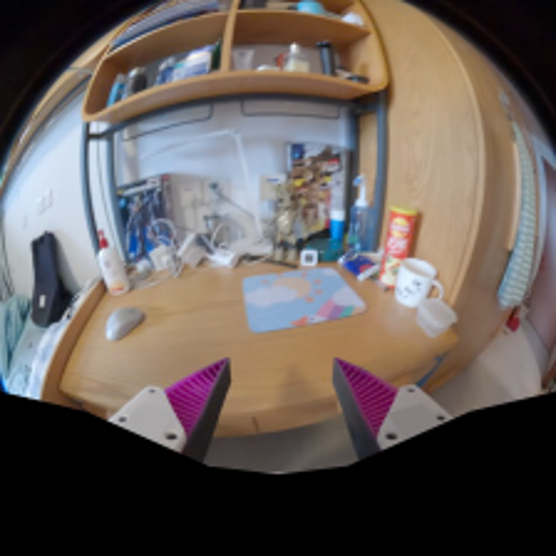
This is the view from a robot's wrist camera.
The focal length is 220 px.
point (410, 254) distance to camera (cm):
50
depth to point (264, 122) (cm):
58
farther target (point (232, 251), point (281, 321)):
point (232, 251)
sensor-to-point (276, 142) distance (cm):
62
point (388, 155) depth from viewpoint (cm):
50
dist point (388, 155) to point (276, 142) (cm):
36
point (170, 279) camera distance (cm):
59
